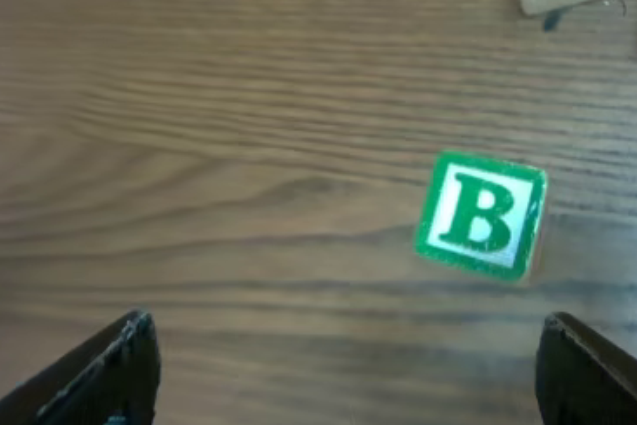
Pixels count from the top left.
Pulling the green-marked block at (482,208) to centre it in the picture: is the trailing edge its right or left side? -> right
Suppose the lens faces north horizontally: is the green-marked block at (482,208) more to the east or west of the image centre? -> east
